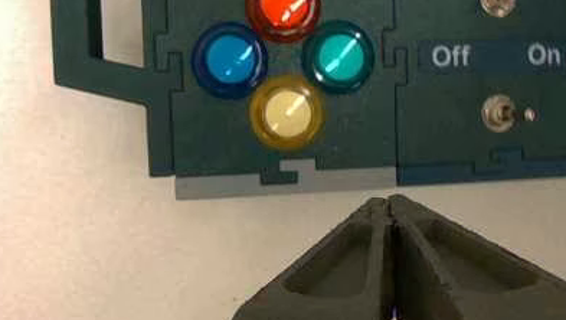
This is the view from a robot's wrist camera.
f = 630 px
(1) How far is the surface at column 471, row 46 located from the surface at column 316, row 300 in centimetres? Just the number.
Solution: 22.0
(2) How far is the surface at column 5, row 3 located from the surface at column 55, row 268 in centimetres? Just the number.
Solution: 14.8
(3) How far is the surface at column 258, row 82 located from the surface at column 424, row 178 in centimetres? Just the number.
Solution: 8.8
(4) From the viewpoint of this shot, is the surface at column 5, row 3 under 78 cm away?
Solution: yes
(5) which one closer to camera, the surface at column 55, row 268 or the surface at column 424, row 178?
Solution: surface at column 424, row 178
